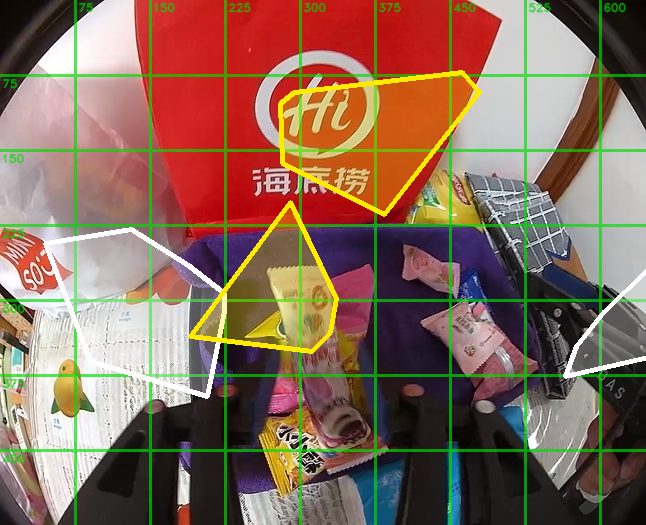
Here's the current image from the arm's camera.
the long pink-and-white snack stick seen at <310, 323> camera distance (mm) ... 129
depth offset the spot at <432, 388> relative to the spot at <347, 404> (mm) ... 68
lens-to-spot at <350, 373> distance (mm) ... 140
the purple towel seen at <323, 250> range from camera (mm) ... 240
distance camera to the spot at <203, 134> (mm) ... 132
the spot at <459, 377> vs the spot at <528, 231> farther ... spot at <528, 231>
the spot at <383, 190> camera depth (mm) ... 206
